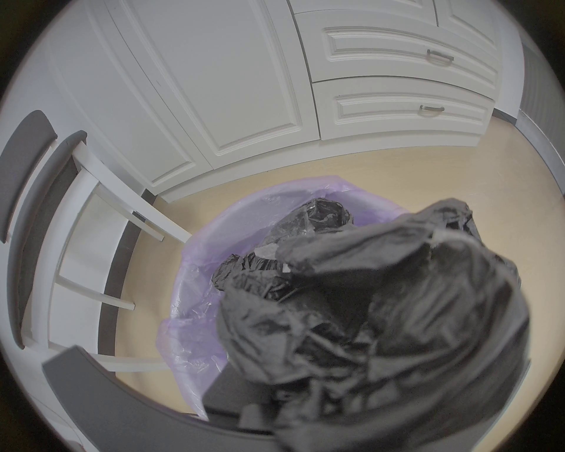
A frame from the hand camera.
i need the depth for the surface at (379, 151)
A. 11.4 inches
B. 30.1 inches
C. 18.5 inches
C
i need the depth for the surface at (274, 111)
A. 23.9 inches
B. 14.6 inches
B
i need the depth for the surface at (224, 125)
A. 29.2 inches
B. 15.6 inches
B
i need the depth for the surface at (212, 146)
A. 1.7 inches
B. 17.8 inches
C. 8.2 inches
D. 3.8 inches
B
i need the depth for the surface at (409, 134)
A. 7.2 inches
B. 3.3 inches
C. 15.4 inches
C
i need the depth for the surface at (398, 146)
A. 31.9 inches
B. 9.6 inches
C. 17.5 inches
C
